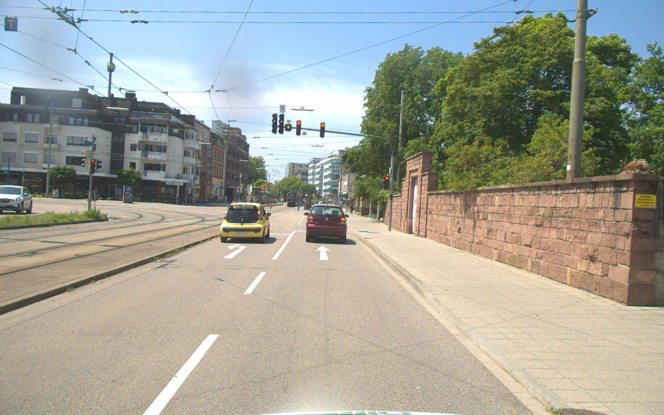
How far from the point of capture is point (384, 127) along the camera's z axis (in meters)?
42.7

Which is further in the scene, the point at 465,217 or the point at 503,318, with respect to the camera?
the point at 465,217

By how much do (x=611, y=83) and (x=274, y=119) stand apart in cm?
2053

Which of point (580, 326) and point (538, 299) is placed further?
point (538, 299)

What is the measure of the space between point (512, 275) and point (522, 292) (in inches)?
86.1

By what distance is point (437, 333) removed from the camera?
6.74 metres

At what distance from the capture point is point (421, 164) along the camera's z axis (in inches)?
1054

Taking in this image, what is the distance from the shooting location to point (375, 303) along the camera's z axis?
28.4ft

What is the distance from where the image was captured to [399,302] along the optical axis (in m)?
8.78

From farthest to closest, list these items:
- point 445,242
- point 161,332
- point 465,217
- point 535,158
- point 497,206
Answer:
point 445,242
point 465,217
point 535,158
point 497,206
point 161,332

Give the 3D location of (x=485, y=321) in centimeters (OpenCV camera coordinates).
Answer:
(194, 148, 735)

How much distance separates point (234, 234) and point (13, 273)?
10.4 meters

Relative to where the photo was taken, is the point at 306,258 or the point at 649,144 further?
the point at 649,144

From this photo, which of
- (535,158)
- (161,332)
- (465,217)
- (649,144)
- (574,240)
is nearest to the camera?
(161,332)

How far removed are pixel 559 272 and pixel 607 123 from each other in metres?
25.1

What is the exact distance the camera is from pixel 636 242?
28.4 ft

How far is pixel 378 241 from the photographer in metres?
21.3

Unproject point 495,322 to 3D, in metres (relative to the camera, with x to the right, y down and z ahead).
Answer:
(2.07, 1.49, 7.33)

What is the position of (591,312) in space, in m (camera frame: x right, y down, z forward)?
(3.69, 1.49, 8.09)

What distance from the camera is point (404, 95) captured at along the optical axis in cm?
4140

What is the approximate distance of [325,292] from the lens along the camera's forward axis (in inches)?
381

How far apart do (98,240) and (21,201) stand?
1854cm

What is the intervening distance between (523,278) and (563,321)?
3.66 m
